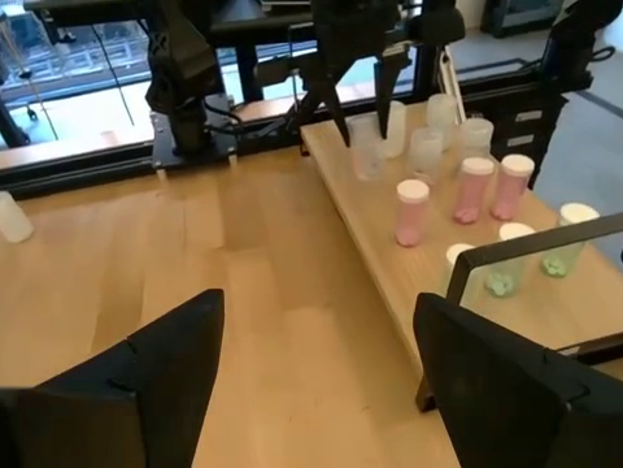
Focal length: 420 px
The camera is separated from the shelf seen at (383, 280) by thirty-eight centimetres.
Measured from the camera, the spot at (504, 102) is seventy centimetres away.
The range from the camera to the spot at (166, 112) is fifty-seven centimetres.
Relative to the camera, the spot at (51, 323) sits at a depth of forty-two centimetres.
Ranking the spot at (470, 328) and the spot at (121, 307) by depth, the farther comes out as the spot at (121, 307).
